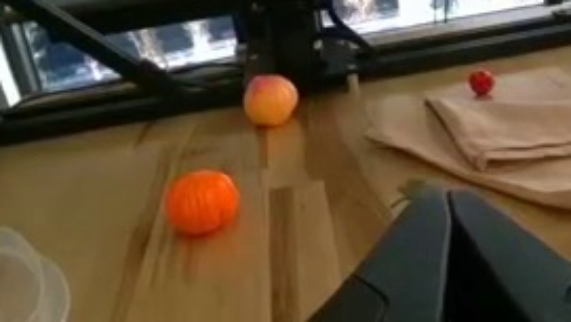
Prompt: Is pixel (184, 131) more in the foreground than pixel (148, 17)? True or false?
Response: True.

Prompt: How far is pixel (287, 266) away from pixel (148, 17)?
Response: 801mm.

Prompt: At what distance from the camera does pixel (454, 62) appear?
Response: 746mm.

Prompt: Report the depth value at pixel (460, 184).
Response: 498mm.

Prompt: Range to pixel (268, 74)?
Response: 736mm.

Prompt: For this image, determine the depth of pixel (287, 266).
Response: 448mm.

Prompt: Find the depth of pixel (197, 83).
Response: 773mm.

